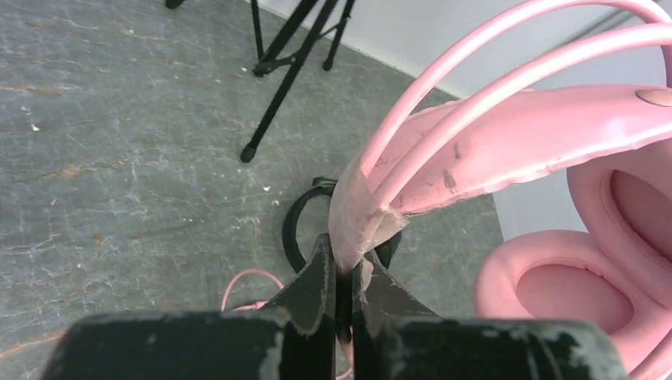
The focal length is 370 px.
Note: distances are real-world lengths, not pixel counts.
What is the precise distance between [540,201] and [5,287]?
922 millimetres

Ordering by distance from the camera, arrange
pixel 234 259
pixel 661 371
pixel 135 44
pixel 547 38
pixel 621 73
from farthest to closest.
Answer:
pixel 547 38 > pixel 621 73 > pixel 135 44 > pixel 234 259 > pixel 661 371

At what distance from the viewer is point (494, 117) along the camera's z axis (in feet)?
0.358

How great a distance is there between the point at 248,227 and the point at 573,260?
39.5cm

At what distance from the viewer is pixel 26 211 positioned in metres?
0.377

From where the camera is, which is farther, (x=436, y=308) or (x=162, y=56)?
(x=436, y=308)

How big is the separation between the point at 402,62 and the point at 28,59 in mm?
674

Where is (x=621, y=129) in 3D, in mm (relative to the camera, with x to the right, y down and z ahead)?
(85, -18, 106)

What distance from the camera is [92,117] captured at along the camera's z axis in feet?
1.456

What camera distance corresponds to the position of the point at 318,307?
7.9 cm

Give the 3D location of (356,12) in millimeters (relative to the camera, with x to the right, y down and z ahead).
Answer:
(41, -349, 730)

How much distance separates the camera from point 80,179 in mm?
414

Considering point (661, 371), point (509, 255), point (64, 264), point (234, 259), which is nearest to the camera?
point (661, 371)

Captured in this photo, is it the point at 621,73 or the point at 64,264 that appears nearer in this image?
the point at 64,264

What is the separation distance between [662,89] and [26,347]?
0.480m

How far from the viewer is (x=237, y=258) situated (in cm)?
48.0

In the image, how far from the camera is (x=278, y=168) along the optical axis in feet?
1.859

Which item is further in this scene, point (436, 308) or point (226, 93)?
point (436, 308)

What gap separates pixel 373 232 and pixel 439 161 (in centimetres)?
2.8

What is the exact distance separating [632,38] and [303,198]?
45.7 centimetres

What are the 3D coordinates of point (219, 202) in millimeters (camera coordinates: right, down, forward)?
(-153, 17, 493)

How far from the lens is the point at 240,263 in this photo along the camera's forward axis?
48.1cm

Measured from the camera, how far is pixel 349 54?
770 millimetres
